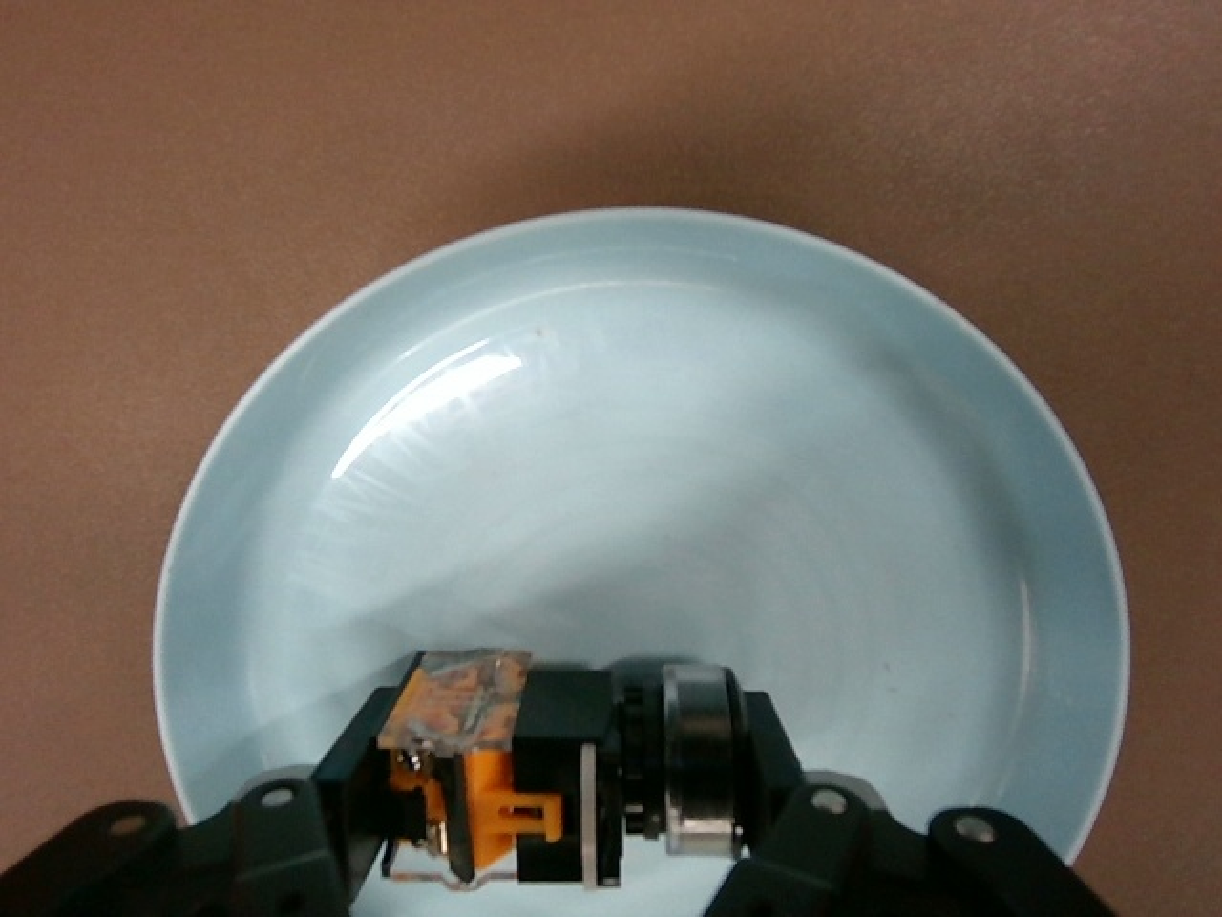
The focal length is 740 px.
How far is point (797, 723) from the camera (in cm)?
15.9
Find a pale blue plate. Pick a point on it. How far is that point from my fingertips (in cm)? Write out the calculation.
Where the fingertips would meet: at (570, 746), depth ≈ 16.4 cm
Pale blue plate: at (596, 438), depth ≈ 14.5 cm
Forward = object depth − fingertip depth = 14.5 − 16.4 = -1.9 cm
Right of the fingertips ≈ 0.6 cm
Down from the fingertips ≈ -6.8 cm
Straight-line distance = √(forward² + right² + down²) = √((-1.9)² + 0.6² + (-6.8)²) = 7.1 cm
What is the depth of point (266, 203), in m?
0.143
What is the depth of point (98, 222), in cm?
14.3
